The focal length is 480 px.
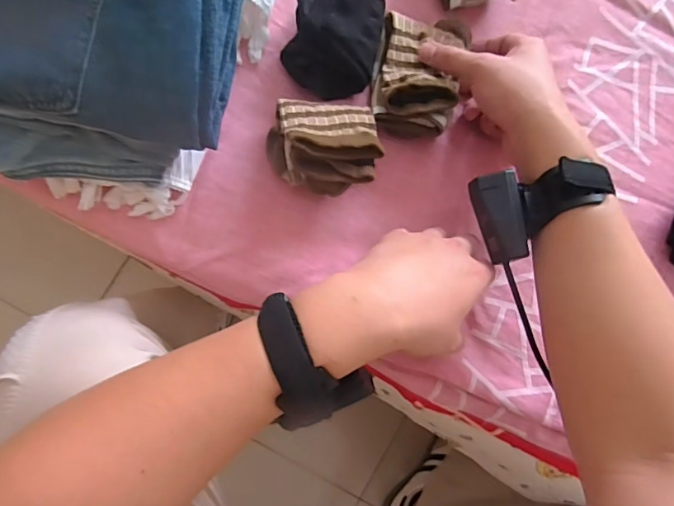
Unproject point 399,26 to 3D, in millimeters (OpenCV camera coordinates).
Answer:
(56, -201, 460)

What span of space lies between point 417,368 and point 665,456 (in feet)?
0.645

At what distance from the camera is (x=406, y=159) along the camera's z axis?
466 mm

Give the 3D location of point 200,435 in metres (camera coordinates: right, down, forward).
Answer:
(-0.077, 0.103, 0.258)

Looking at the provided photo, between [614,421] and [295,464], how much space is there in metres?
0.707

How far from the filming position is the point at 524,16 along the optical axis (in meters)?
0.514

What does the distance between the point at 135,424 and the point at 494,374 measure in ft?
1.068

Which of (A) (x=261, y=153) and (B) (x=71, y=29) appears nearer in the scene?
(B) (x=71, y=29)

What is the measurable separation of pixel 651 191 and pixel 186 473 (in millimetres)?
508

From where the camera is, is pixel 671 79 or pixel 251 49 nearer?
pixel 251 49

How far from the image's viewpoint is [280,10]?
46.4cm

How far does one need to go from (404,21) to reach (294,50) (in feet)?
0.350

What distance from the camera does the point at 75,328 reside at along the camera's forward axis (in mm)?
336

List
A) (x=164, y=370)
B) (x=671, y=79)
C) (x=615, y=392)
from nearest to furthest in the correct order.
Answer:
(x=164, y=370) < (x=615, y=392) < (x=671, y=79)

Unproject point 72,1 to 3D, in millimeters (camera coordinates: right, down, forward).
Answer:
(-172, -161, 327)

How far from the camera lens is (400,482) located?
0.895 metres

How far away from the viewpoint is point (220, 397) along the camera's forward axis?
260 mm

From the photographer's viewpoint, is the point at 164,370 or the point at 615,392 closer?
the point at 164,370

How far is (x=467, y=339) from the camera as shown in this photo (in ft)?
1.463

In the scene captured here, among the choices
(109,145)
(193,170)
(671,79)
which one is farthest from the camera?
(671,79)

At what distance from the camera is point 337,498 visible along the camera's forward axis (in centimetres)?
88.9

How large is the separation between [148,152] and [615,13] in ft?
1.591

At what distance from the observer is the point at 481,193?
0.383 metres
